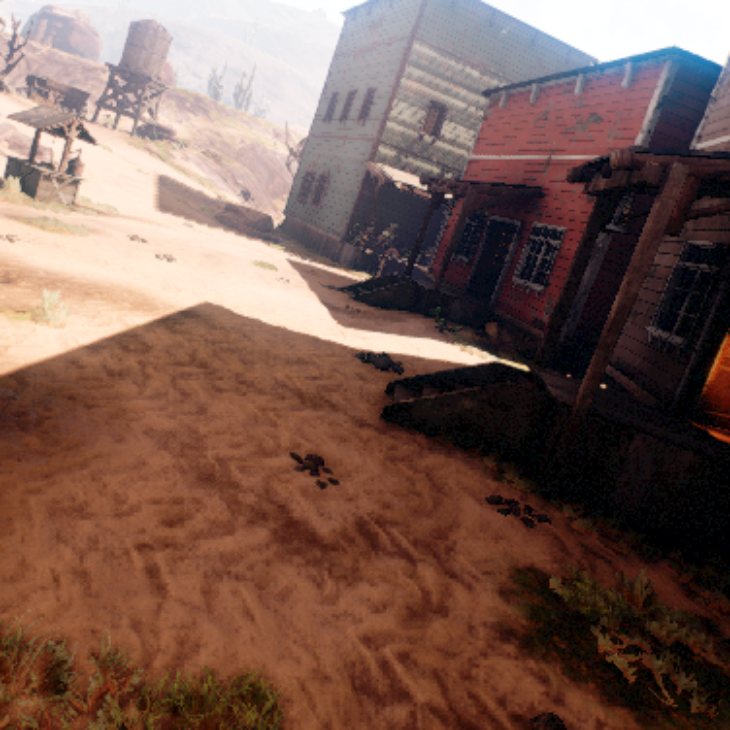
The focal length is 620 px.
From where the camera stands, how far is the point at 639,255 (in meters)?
6.54

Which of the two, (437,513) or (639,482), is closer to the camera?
(437,513)

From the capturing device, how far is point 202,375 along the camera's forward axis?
6.81m

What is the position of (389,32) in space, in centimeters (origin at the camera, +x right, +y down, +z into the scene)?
(97, -1351, 2366)

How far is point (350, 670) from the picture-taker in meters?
3.58

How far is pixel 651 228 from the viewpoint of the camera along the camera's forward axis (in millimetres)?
6475

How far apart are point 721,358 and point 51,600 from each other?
8.29 m

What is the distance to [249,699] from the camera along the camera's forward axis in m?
3.12

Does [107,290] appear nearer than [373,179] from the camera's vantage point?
Yes

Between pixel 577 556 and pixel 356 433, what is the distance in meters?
2.32

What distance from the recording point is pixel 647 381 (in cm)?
1013

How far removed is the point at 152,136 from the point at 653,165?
35728 millimetres

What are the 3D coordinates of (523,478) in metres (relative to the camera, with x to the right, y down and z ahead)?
(1.70, 1.18, 7.42)

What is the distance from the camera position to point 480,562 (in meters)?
5.26

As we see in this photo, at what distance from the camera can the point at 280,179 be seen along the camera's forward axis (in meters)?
48.5

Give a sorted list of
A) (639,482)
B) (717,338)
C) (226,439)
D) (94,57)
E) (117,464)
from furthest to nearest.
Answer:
(94,57) → (717,338) → (639,482) → (226,439) → (117,464)

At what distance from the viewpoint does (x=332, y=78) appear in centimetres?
2816

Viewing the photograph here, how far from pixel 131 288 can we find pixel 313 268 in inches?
416

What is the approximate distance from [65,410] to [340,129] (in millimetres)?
23863

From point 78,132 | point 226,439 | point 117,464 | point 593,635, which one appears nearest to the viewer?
point 117,464

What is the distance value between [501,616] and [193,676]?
2269 millimetres

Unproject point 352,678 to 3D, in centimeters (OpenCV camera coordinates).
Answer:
(-10, 159, 354)

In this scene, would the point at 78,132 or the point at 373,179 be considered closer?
the point at 78,132
